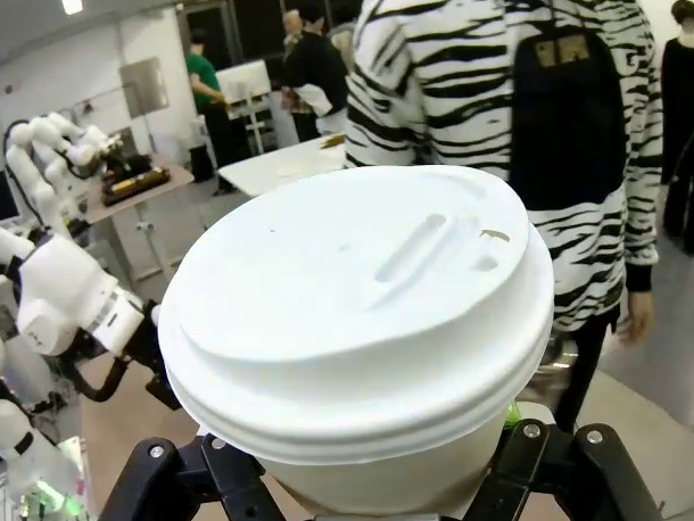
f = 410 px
Pick the nearer of the spot at column 289, row 101 and the spot at column 85, row 479.
The spot at column 85, row 479
Estimate the distance from the camera to the spot at column 72, row 203. Use meters.
~2.44 m
Distance of the spot at column 271, row 98 from camera < 6 m? (Y/N)
Y
Using depth, how far is the spot at column 72, row 203 from the spot at column 41, row 60 (meters)?
~3.80 m
What is the true 3D distance from the spot at column 271, row 98 to the spot at column 289, row 101 (meters)?
~1.85 m
Distance from camera to the spot at column 199, row 160: does it exceed 10 m? (Y/N)
N
does the spot at column 204, row 163 sit further than 2.1 m away from the lens
(Y/N)
Y
